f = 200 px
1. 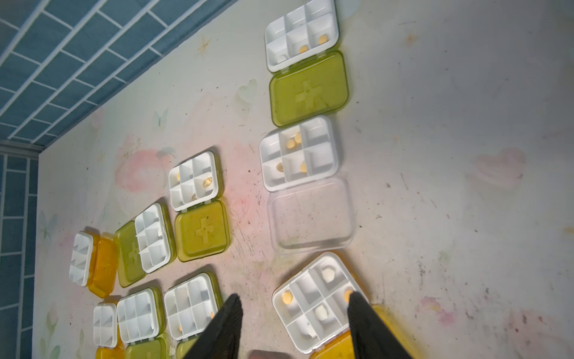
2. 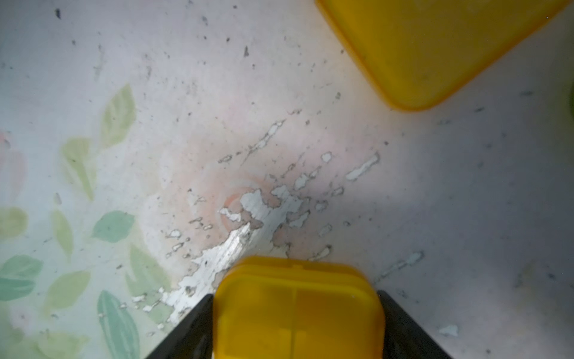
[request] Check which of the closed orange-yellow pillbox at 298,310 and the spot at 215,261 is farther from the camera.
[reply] the spot at 215,261
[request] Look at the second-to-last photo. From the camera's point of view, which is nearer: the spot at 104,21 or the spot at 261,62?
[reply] the spot at 261,62
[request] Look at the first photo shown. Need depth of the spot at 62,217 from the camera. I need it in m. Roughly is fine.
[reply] 0.51 m
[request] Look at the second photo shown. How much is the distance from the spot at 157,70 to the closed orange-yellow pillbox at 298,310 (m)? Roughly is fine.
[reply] 0.12 m
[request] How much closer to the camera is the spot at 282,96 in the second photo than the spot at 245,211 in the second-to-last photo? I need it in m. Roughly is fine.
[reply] 0.19 m
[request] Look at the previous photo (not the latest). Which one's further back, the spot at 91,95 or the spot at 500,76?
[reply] the spot at 91,95
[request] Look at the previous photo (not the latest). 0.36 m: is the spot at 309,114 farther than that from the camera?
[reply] no
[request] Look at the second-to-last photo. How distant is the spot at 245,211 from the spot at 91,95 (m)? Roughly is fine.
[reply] 0.53 m
